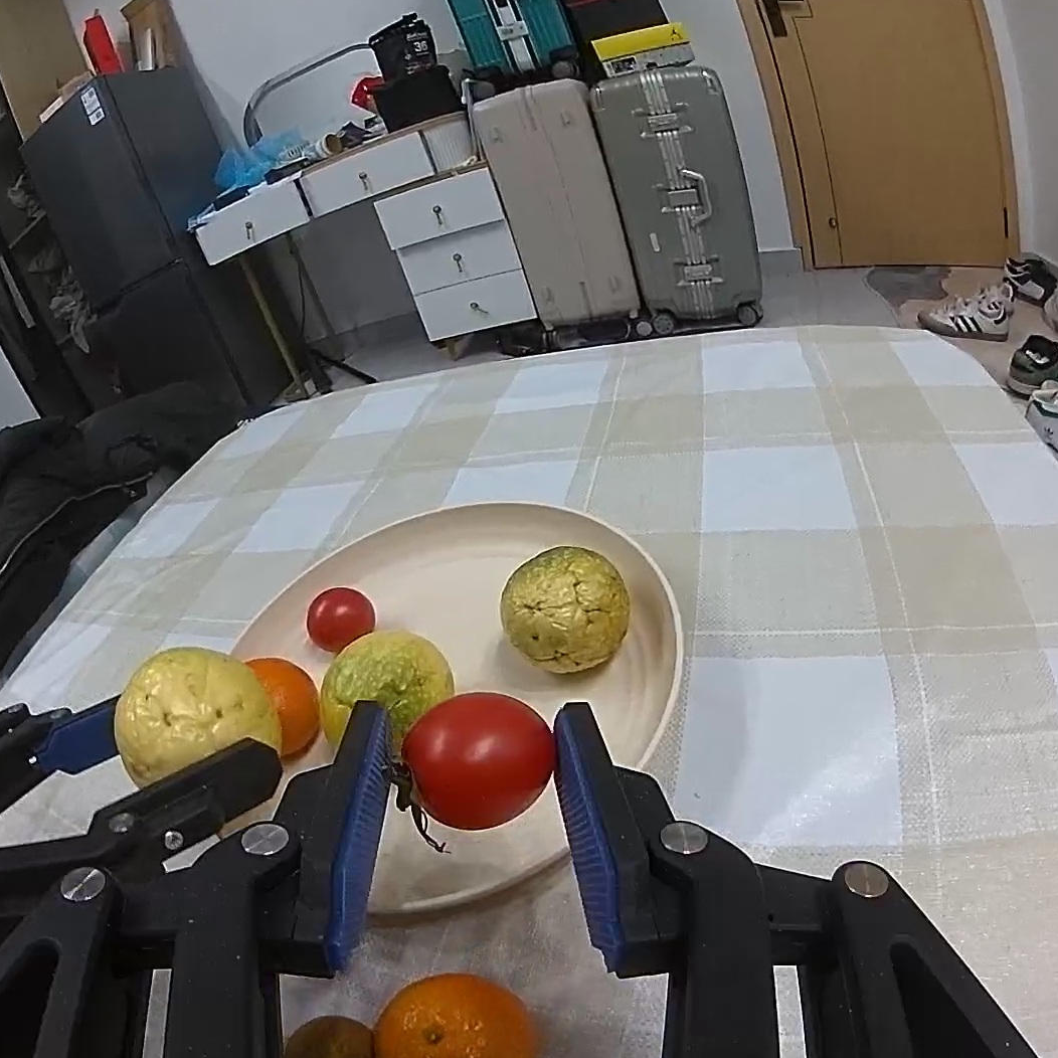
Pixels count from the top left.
The range from the camera to the checked cloth at <930, 678> is 191 millimeters.
The width across the yellow-green fruit at <567, 605> works out to 50 millimeters.
The Euclidean distance from the yellow-green fruit at <567, 605> to the small brown fruit at <332, 1050> measures 172 millimeters.
The z-distance from the camera to the small brown fruit at <332, 1050> is 136 millimeters.
